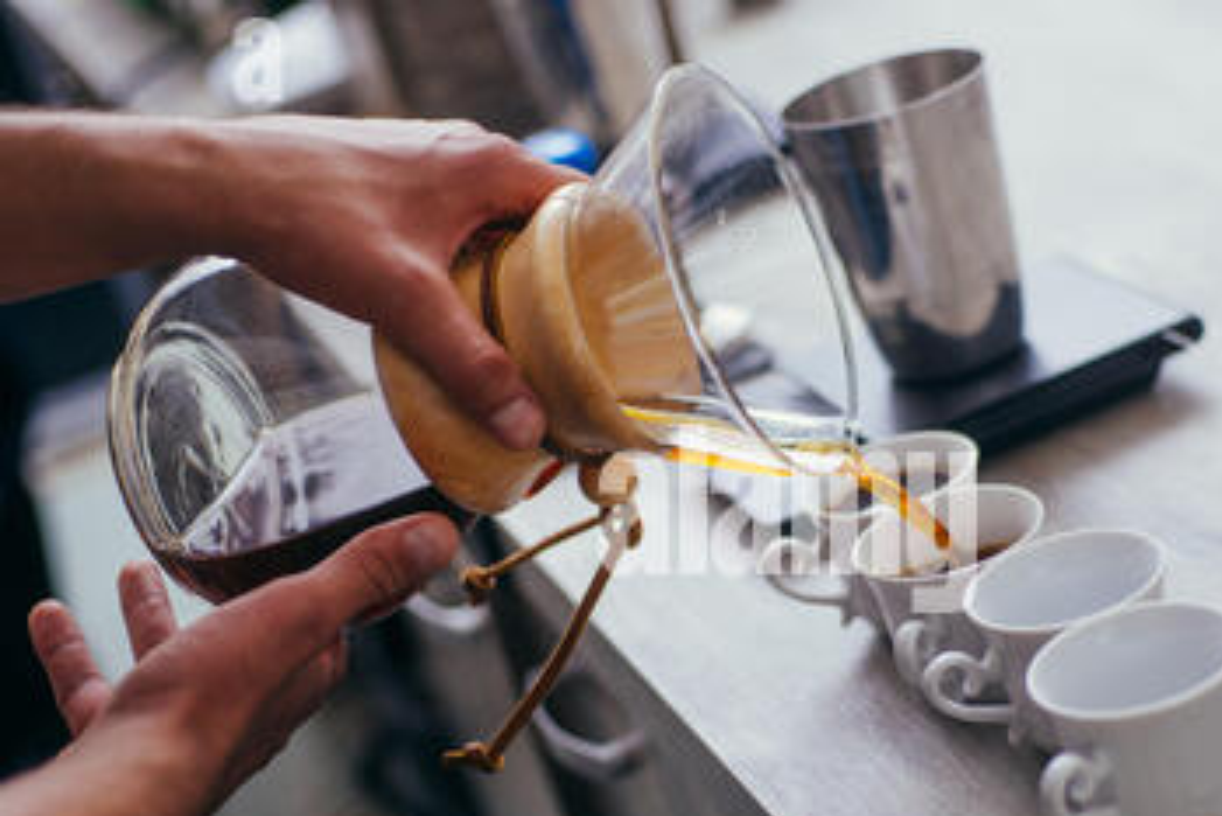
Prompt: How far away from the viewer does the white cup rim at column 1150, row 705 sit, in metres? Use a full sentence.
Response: The camera is separated from the white cup rim at column 1150, row 705 by 0.654 m.

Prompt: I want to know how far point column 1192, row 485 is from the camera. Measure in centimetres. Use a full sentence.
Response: The camera sees point column 1192, row 485 at a depth of 85.7 cm.

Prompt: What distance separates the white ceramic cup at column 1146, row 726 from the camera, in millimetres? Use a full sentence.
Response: In camera coordinates, the white ceramic cup at column 1146, row 726 has a depth of 654 mm.

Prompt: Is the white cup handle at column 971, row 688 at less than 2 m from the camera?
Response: Yes

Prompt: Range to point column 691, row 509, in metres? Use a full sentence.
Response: Seen from the camera, point column 691, row 509 lies at a depth of 0.954 m.

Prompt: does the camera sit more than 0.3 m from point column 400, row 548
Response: Yes

